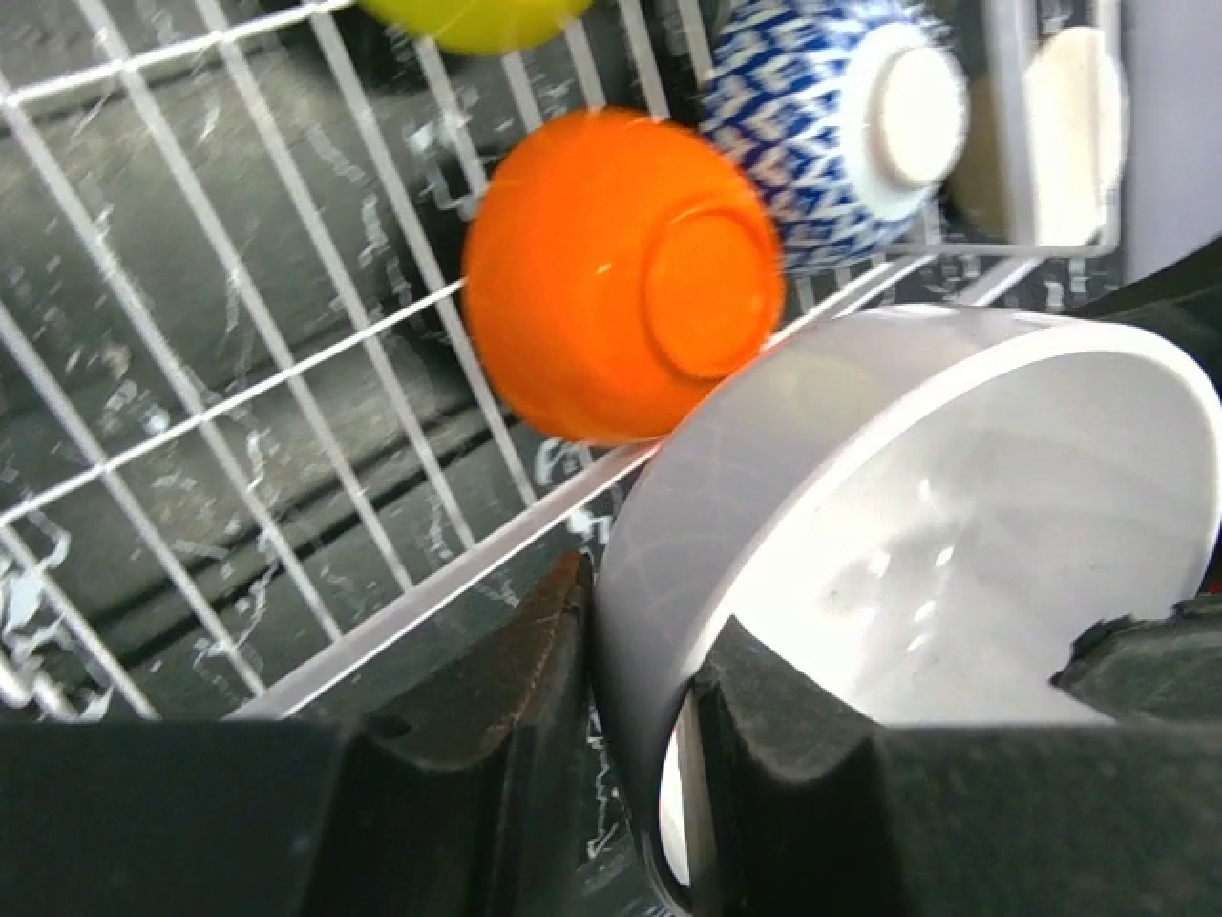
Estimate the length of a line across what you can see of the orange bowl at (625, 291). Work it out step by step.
Actual size ≈ 10.3 cm
Edge pixels: (491, 381), (731, 165)
Size in pixels = √((731 - 491)² + (381 - 165)²) = 323 px
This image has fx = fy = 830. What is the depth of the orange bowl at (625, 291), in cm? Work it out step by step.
Depth = focal length × actual size / size in pixels = 830 × 10.3 / 323 = 26.5 cm
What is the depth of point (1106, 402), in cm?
13.2
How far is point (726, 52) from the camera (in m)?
0.302
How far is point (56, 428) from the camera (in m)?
0.243
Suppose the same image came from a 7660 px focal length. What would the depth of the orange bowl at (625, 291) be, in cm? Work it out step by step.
Depth = focal length × actual size / size in pixels = 7660 × 10.3 / 323 = 244.3 cm
